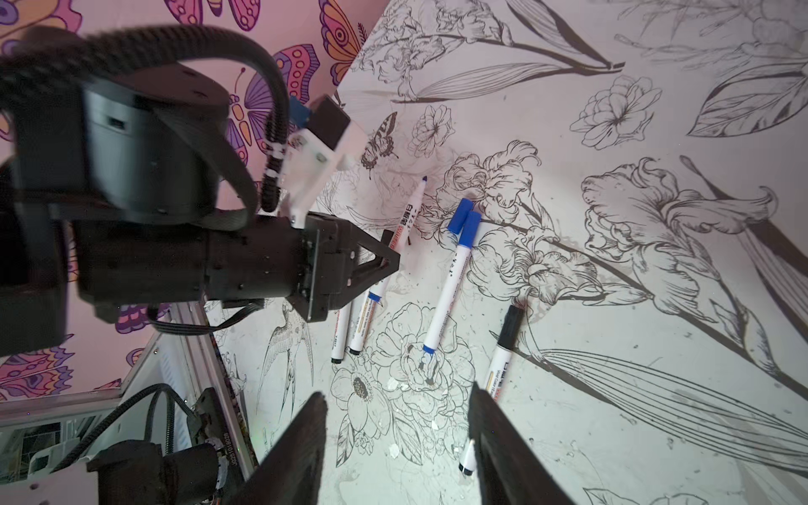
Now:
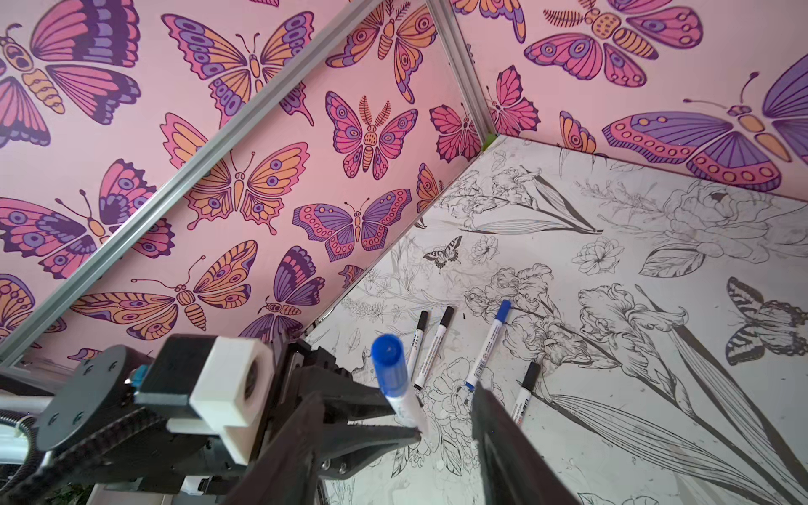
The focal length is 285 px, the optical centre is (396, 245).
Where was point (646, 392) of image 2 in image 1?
[695, 337]
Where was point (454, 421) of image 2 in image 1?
[407, 393]
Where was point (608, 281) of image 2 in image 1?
[632, 156]
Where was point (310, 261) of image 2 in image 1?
hidden
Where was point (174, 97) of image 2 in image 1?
out of view
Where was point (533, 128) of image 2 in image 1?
out of view
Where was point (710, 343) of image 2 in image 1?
out of view
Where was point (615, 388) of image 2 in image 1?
[643, 334]
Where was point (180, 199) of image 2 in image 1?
out of view
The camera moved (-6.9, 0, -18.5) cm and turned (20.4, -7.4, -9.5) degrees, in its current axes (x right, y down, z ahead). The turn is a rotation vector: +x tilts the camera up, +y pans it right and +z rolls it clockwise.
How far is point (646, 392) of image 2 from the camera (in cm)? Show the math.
Same point in image 1: (695, 337)
Lens distortion: small, but non-square pixels can throw off triangulation
Depth by eye ≈ 31.4 cm
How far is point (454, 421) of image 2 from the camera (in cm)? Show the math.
Same point in image 1: (407, 393)
Lens distortion: small, but non-square pixels can throw off triangulation
Depth by eye ≈ 40.3 cm
